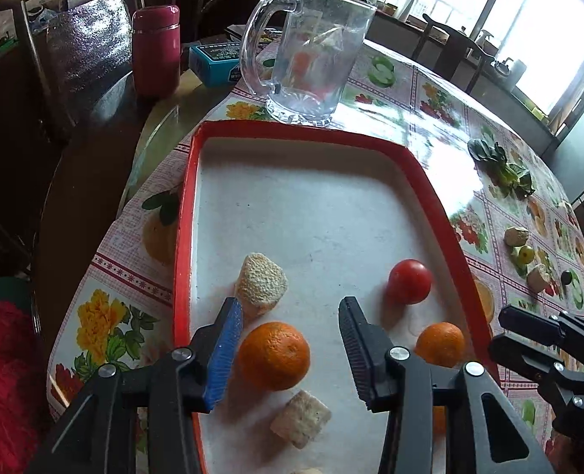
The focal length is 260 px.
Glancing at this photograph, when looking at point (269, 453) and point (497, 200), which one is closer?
point (269, 453)

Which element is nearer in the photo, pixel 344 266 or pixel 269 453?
pixel 269 453

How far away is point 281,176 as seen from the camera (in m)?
0.215

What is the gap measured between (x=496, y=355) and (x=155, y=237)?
231mm

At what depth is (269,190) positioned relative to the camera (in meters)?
0.204

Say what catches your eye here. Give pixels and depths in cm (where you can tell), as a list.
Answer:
- maroon flask (156, 50): 24.0 cm
- red-rimmed white tray (184, 221): 14.3 cm
- glass mug (316, 54)
- red tomato (410, 281): 16.1 cm

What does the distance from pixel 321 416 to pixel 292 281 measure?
0.087 meters

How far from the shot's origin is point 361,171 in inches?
9.48

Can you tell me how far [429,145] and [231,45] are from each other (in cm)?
31.8

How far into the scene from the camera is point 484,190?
0.309 metres

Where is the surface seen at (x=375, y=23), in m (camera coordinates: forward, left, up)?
(1.064, -0.474, 1.208)

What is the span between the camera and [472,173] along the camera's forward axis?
0.321m

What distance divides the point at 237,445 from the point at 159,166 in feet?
0.691

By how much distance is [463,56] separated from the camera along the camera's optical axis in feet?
3.092

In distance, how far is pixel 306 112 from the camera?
26.0cm

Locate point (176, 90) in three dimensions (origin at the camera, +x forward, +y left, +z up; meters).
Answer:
(0.309, 0.165, 0.211)

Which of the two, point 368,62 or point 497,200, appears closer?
point 497,200

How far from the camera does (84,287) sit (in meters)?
0.134
